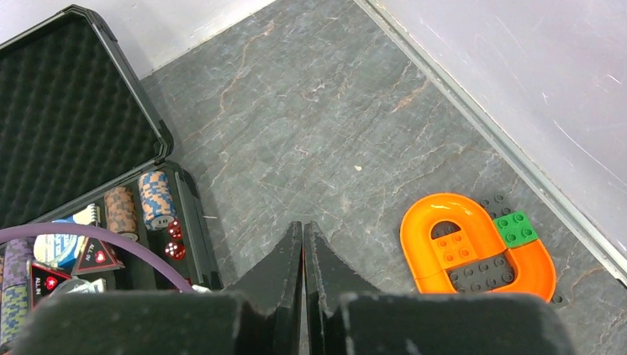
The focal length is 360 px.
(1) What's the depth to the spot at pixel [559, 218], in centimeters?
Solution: ~38.8 cm
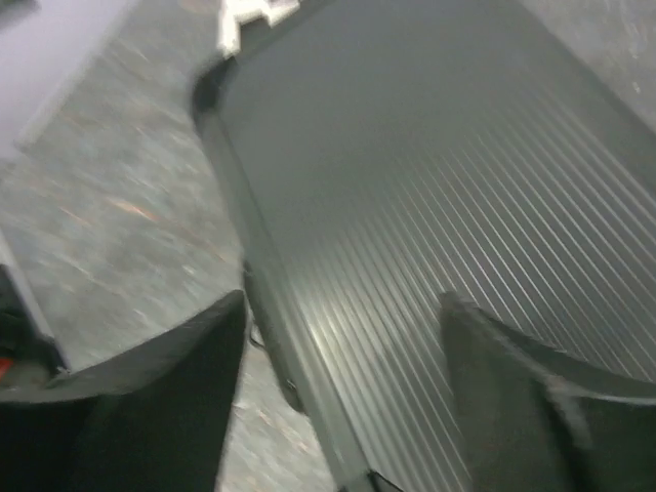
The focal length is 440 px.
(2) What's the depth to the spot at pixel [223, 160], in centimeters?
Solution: ~29.9 cm
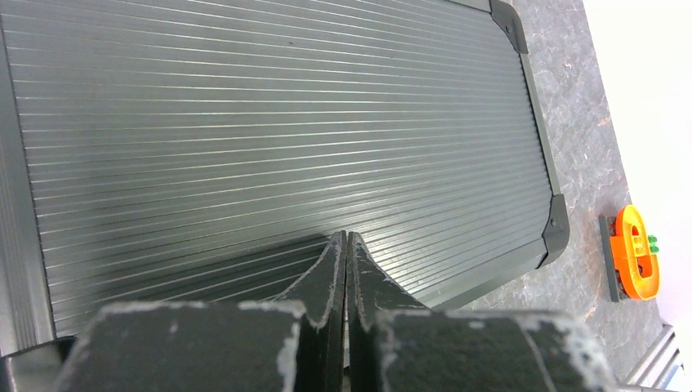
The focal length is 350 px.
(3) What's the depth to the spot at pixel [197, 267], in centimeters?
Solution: ~11.8 cm
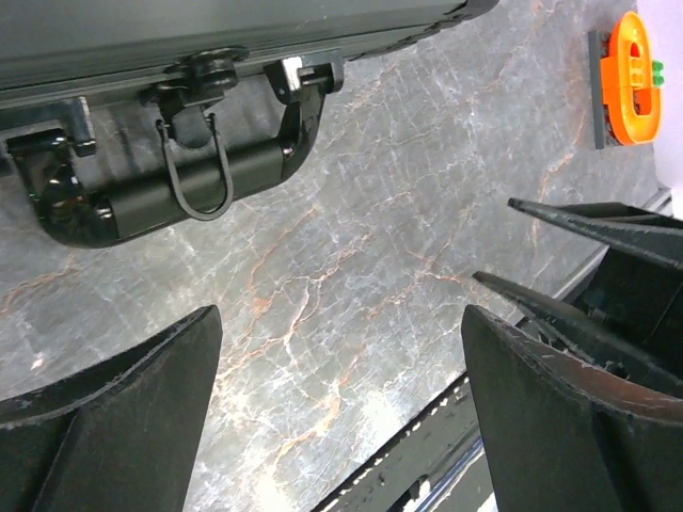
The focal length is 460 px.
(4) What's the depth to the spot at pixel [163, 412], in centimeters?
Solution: ~10.1 cm
